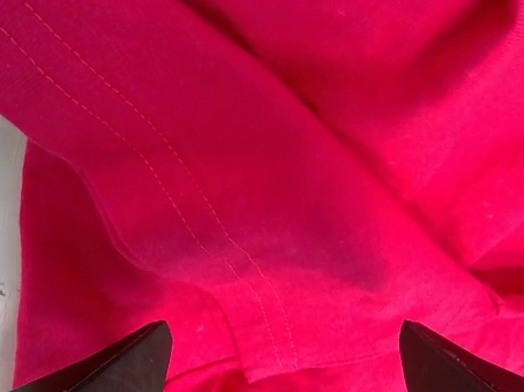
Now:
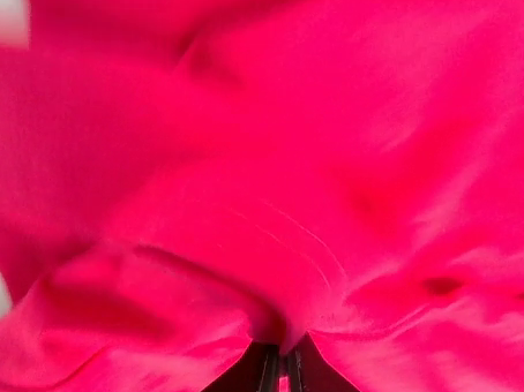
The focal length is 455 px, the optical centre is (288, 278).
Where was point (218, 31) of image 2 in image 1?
out of view
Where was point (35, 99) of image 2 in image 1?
out of view
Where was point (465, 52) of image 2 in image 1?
out of view
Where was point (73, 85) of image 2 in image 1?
out of view
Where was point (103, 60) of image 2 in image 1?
out of view
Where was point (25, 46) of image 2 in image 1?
out of view
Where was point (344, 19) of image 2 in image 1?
out of view
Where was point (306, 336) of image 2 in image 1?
on the gripper
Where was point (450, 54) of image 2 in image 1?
out of view
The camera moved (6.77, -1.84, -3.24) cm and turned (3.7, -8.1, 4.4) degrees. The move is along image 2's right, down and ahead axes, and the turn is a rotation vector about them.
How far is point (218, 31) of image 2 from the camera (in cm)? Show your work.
Match in image 1: out of view, so can't triangulate
Depth ≈ 14.7 cm
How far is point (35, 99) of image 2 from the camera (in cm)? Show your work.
Match in image 1: out of view, so can't triangulate
Depth ≈ 14.2 cm
